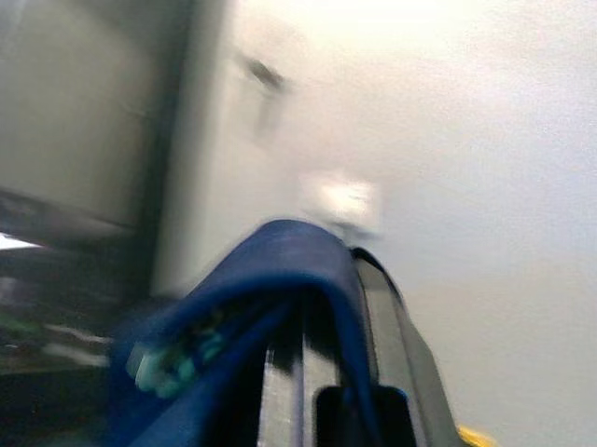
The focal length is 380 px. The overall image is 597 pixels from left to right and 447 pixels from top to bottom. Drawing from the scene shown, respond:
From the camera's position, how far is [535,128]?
41.9 centimetres

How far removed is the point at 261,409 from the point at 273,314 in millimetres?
17

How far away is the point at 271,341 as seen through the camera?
0.241 feet

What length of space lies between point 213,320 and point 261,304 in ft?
0.037

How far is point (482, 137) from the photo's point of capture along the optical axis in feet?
1.469

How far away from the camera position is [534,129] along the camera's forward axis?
41.9cm

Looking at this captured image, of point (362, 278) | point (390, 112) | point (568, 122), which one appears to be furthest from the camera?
point (390, 112)

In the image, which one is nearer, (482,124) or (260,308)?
(260,308)

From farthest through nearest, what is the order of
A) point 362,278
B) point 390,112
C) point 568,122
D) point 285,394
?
point 390,112 > point 568,122 > point 362,278 > point 285,394

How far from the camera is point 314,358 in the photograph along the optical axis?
0.069 meters

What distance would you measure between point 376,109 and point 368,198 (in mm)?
133

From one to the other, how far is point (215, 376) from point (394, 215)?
1.406 ft

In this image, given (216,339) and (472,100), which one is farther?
(472,100)

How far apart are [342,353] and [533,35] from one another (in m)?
0.517

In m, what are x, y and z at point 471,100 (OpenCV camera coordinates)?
(0.213, -0.147, 0.465)

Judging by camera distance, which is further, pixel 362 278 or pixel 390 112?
pixel 390 112

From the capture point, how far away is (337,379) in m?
0.066

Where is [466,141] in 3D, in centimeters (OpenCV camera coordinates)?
(20.3, -9.4, 45.7)

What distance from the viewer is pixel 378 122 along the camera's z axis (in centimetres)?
52.8

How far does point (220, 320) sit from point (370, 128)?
49.4 centimetres

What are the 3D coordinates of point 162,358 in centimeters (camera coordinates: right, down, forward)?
(-2.9, 3.0, 7.9)

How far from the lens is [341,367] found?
0.223ft

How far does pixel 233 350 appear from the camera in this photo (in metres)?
0.073
